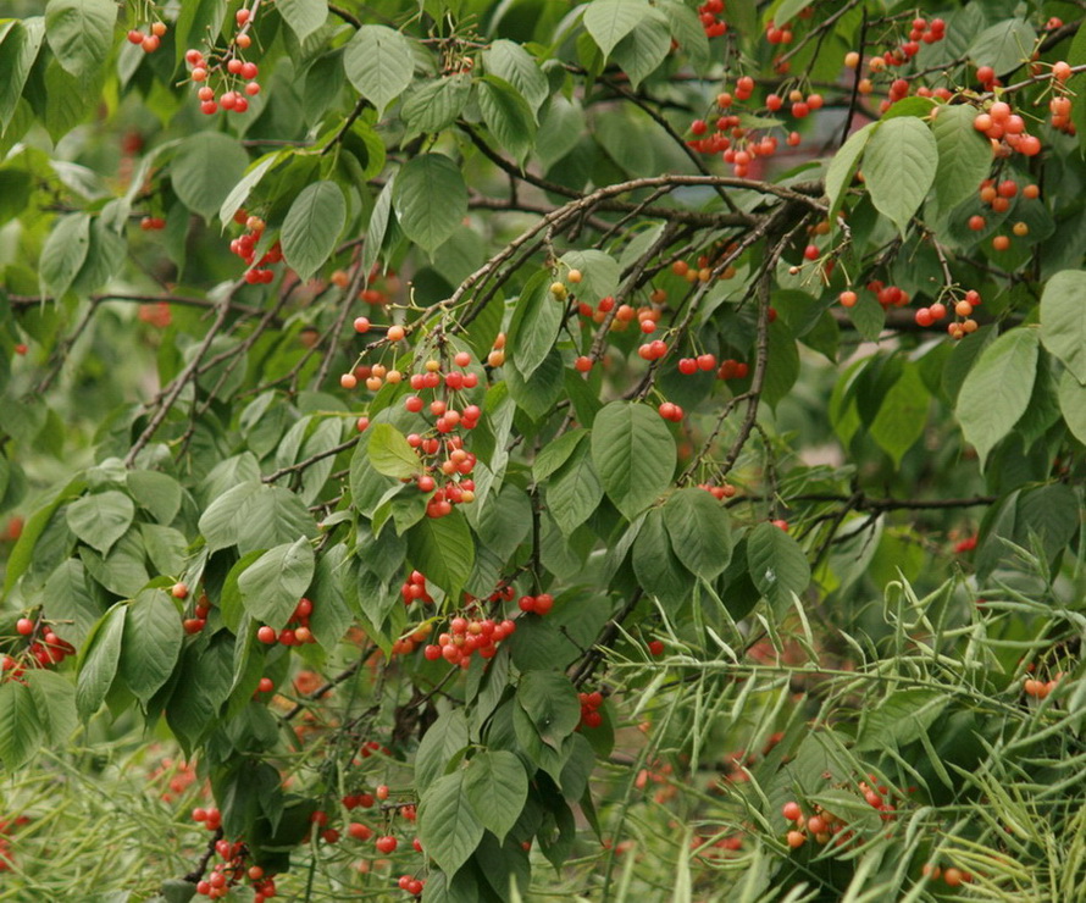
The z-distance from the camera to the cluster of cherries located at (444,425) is 1.26 meters.
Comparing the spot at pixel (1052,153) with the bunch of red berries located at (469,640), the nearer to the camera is the bunch of red berries located at (469,640).
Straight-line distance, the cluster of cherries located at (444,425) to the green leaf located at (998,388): 0.37 meters.
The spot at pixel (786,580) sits 1.39 meters from the camera.
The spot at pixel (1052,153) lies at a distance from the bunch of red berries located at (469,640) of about 0.71 meters.
